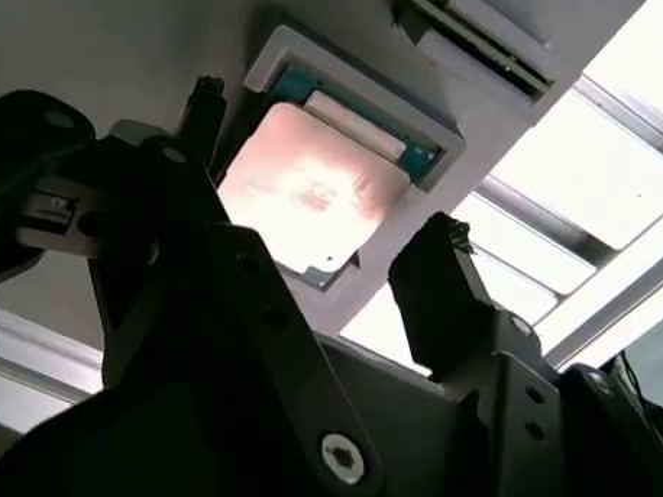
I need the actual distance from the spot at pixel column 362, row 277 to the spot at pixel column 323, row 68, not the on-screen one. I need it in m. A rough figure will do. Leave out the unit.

0.07

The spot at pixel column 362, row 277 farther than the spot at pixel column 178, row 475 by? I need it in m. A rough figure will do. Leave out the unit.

0.12

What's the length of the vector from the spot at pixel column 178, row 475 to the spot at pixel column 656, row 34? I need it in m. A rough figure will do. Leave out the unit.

0.16

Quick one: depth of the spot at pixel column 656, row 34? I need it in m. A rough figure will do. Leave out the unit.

0.15

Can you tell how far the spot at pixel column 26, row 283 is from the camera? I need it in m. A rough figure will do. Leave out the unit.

0.18

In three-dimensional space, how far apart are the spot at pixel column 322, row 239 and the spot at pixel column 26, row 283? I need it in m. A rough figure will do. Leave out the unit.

0.10

